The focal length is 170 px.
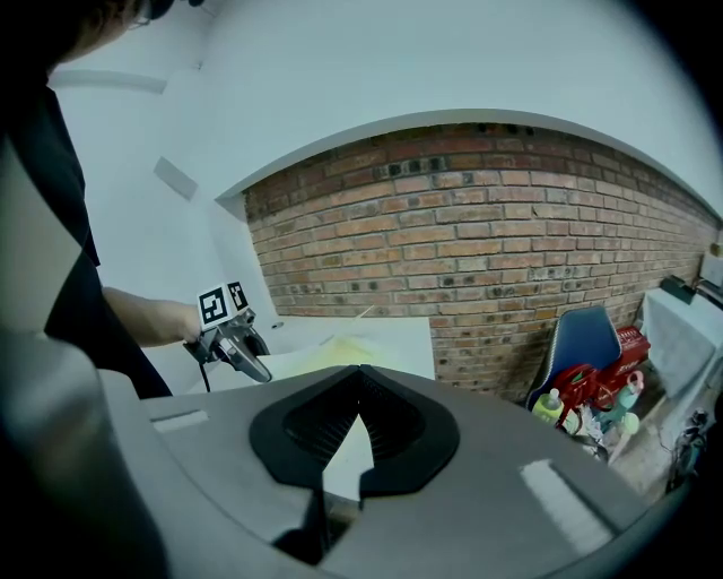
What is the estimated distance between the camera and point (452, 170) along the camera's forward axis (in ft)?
1.497

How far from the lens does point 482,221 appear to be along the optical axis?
1.596 feet

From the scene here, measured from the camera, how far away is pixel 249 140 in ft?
1.414

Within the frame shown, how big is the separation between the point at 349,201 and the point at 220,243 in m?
0.611

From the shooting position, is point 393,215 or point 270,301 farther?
point 270,301

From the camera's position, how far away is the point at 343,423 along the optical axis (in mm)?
87

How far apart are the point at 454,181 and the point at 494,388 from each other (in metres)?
1.054

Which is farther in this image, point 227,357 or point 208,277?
point 208,277

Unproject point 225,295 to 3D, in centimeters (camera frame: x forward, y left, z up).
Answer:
(24.0, 23.0, -2.2)

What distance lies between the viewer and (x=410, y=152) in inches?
18.49

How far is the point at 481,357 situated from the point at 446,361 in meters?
0.170

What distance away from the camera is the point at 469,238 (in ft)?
1.706

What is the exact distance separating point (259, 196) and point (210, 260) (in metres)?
0.367

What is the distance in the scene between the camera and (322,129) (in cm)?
37.9

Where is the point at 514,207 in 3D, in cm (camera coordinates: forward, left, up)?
(43.4, -51.6, 25.6)

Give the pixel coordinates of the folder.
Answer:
(329,354)

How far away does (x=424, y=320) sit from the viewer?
650 mm

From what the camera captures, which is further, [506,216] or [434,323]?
[434,323]
